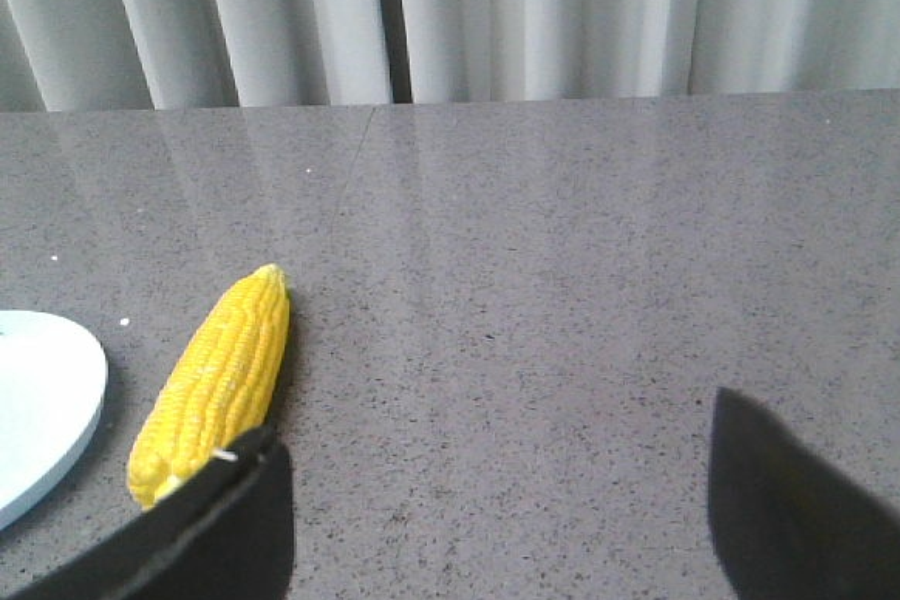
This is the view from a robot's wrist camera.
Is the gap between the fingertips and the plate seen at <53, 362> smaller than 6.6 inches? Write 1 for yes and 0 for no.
0
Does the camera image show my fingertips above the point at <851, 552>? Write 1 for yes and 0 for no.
1.
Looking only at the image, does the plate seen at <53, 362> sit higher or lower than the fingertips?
The plate seen at <53, 362> is higher in the image.
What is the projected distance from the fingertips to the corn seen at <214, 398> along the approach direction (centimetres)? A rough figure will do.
That'd be 22 centimetres.
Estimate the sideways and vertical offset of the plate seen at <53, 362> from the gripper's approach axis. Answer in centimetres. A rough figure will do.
It's 26 centimetres left and 14 centimetres down in the gripper's frame.
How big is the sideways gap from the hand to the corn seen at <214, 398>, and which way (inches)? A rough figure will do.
From here, 5 inches left.
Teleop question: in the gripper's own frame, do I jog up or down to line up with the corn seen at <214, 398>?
To aim directly at the corn seen at <214, 398>, the end effector must shift, in its own frame, down.
